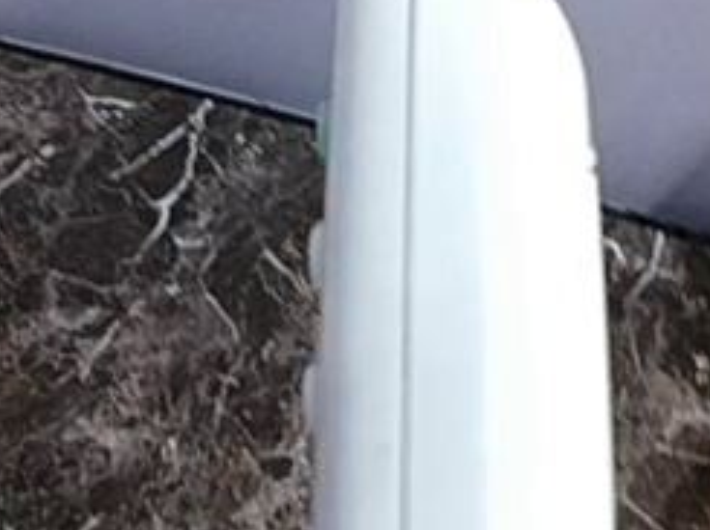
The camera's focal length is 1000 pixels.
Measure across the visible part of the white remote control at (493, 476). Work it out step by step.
Physical span ≈ 2.1 cm
Endpoints: (317, 476), (610, 476)
Span in pixels = 610 - 317 = 293 px
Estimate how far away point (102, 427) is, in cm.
49.6
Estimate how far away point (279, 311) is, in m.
0.574
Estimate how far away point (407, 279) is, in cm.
6.8
